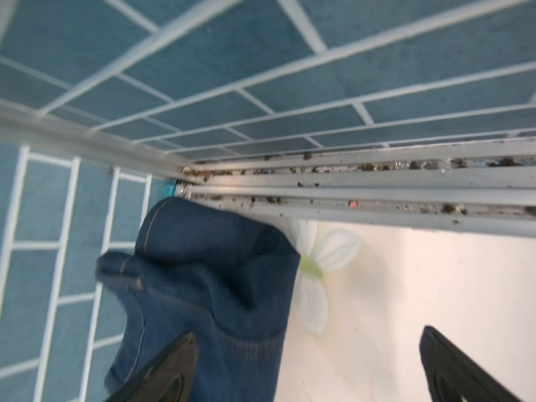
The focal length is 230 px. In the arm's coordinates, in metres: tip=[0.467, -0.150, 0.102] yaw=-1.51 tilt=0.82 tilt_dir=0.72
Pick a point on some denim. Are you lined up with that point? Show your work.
Denim: pixel (206, 278)
Where the gripper would land, going straight down: (370, 295)
Error right in the picture: about -0.120 m
Error up in the picture: about 0.008 m
Picture right, in the arm's axes = (cos(yaw), sin(yaw)) = (cos(-1.51), sin(-1.51)) = (0.061, -0.998)
Picture up, in the arm's axes = (-sin(yaw), cos(yaw)) = (0.998, 0.061)
Move = error right * picture right + error up * picture up = -0.120 * (0.061, -0.998) + 0.008 * (0.998, 0.061) = (0.001, 0.120) m
Target = tip + move = (0.467, -0.150) + (0.001, 0.120) = (0.468, -0.030) m
Length of the move = sqrt(0.001^2 + 0.120^2) = 0.120 m
Lined up (within 0.02 m)? 0.120 >= 0.02, so no
